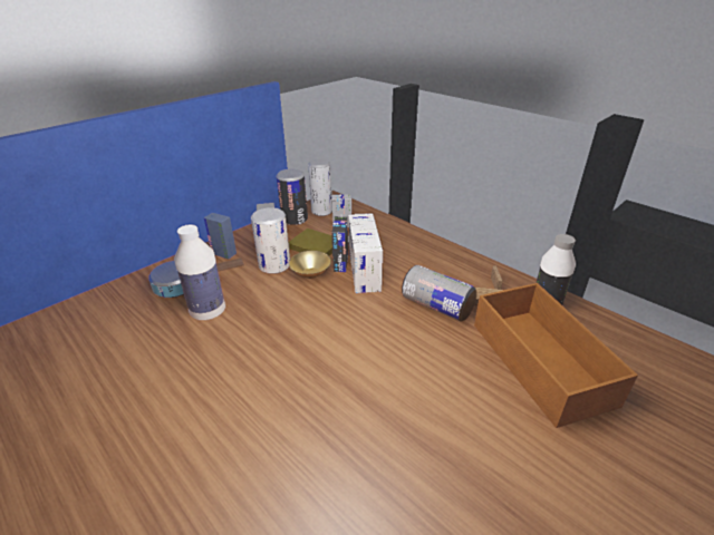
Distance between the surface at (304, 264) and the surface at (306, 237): 9.9 cm
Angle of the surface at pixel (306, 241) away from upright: 89°
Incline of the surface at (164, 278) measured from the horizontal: 2°
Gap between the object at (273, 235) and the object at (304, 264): 0.9 cm
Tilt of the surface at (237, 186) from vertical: 0°
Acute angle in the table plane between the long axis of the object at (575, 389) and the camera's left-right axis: 72°
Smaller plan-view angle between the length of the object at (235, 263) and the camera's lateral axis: 24°
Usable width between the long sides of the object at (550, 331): 10.4 cm
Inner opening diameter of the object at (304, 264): 8.1 cm
